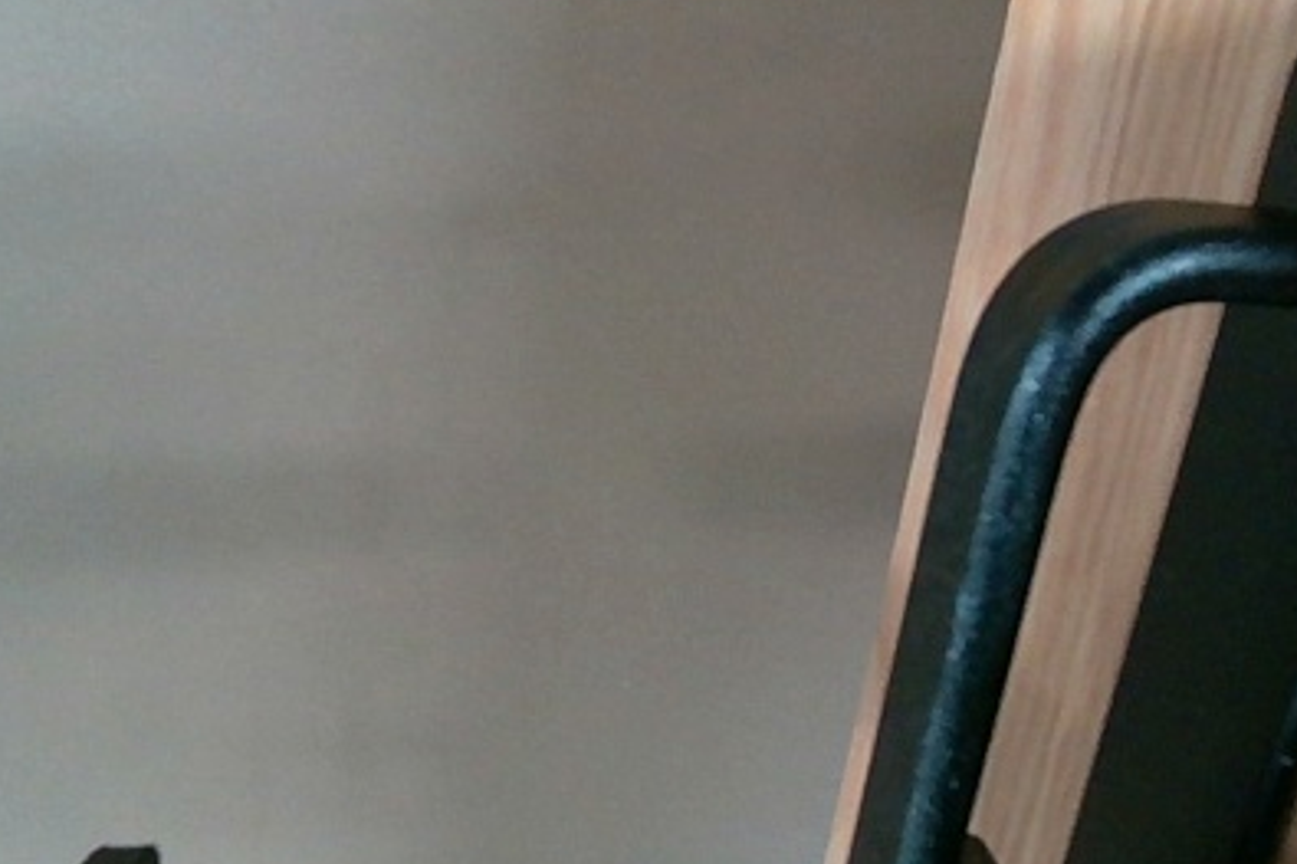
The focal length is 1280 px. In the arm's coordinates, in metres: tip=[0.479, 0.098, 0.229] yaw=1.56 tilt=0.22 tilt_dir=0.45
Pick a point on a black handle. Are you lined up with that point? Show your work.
Black handle: at (957, 566)
Where the gripper would land: (502, 303)
Error right in the image ≈ 0.039 m
Error up in the image ≈ 0.050 m (measured parallel to the ground, though from here the point appears below the landing spot)
Image right, in the arm's axes = (cos(yaw), sin(yaw)) = (cos(1.56), sin(1.56)) = (0.011, 1.000)
Image up, in the arm's axes = (-sin(yaw), cos(yaw)) = (-1.000, 0.011)
Move = error right * image right + error up * image up = 0.039 * (0.011, 1.000) + 0.050 * (-1.000, 0.011) = (-0.050, 0.040) m
New position = tip + move = (0.479, 0.098) + (-0.050, 0.040) = (0.429, 0.138) m
Length of the move = sqrt((-0.050)^2 + 0.040^2) = 0.064 m
Lined up (within 0.02 m)? 0.064 >= 0.02, so no
